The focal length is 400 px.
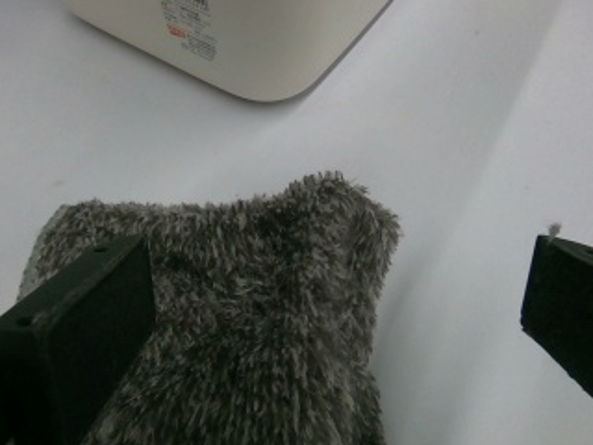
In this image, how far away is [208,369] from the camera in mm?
106

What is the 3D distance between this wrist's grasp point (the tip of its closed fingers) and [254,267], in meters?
0.031

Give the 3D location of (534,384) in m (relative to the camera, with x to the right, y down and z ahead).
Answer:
(0.089, 0.060, 0.147)

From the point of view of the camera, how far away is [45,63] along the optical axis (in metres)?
0.222

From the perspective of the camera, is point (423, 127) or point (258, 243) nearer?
point (258, 243)

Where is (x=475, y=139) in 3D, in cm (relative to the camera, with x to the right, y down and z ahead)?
(9.1, -4.2, 20.3)

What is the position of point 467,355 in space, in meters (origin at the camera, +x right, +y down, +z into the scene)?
(0.065, 0.050, 0.152)

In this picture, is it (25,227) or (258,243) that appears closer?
(258,243)

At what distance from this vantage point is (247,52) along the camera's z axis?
0.571 feet

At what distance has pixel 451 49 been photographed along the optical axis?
9.30 inches

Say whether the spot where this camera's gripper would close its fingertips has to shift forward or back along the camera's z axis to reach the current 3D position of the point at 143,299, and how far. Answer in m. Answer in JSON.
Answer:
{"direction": "back", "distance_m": 0.024}

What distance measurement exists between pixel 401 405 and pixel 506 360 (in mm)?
45

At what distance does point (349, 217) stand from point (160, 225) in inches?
2.43

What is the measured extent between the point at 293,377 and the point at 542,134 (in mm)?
189

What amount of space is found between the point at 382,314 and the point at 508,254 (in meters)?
0.064

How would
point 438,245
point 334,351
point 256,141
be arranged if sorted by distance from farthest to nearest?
point 256,141
point 438,245
point 334,351

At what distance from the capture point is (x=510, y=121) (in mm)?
210

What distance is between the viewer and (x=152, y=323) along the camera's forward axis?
0.344ft

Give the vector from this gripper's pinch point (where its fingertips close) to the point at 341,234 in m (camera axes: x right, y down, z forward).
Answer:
(0.002, -0.004, 0.006)

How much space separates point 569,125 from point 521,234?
8.0cm

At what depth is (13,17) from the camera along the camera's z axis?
0.240m

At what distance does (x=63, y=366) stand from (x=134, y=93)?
181mm

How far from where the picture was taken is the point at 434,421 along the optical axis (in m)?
0.140

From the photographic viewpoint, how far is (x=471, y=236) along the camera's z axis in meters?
0.177

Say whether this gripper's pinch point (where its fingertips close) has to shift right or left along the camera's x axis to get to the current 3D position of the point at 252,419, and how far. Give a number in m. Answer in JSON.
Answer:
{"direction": "left", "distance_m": 0.021}

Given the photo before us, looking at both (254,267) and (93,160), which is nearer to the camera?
(254,267)

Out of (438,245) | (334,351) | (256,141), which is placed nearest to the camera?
(334,351)
